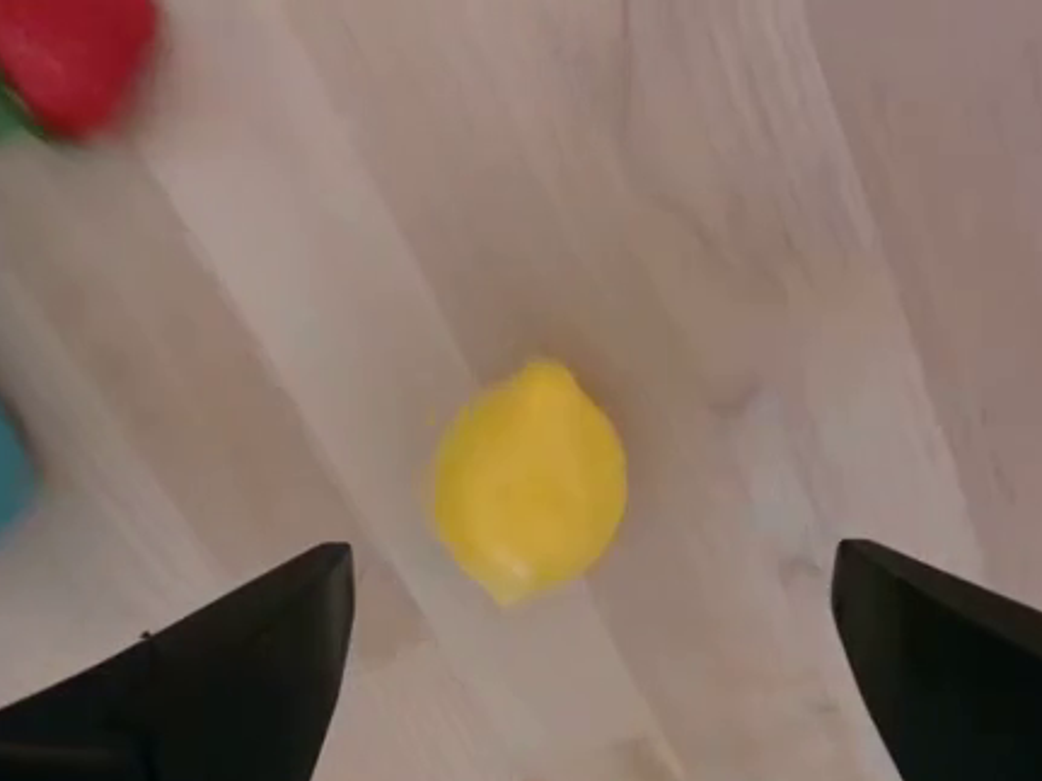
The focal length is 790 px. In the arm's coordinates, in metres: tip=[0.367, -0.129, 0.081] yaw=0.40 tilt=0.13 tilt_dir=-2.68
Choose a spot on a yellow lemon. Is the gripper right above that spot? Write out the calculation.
Yellow lemon: pixel (530, 455)
Where the gripper would land: (603, 423)
Error right in the picture ≈ -0.015 m
Error up in the picture ≈ -0.004 m
Picture right, in the arm's axes = (cos(yaw), sin(yaw)) = (cos(0.40), sin(0.40)) = (0.921, 0.389)
Picture up, in the arm's axes = (-sin(yaw), cos(yaw)) = (-0.389, 0.921)
Move = error right * picture right + error up * picture up = -0.015 * (0.921, 0.389) + (-0.004) * (-0.389, 0.921) = (-0.012, -0.010) m
Goal = tip + move = (0.367, -0.129) + (-0.012, -0.010) = (0.355, -0.139) m
Length of the move = sqrt((-0.012)^2 + (-0.010)^2) = 0.016 m
Lined up (within 0.02 m)? 0.016 < 0.02, so yes
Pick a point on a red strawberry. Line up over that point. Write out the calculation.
Red strawberry: pixel (47, 71)
Where the gripper would land: (603, 423)
Error right in the picture ≈ -0.110 m
Error up in the picture ≈ 0.068 m
Picture right, in the arm's axes = (cos(yaw), sin(yaw)) = (cos(0.40), sin(0.40)) = (0.921, 0.389)
Picture up, in the arm's axes = (-sin(yaw), cos(yaw)) = (-0.389, 0.921)
Move = error right * picture right + error up * picture up = -0.110 * (0.921, 0.389) + 0.068 * (-0.389, 0.921) = (-0.128, 0.020) m
Goal = tip + move = (0.367, -0.129) + (-0.128, 0.020) = (0.239, -0.109) m
Length of the move = sqrt((-0.128)^2 + 0.020^2) = 0.130 m
Lined up before the move (within 0.02 m)? 0.130 >= 0.02, so no
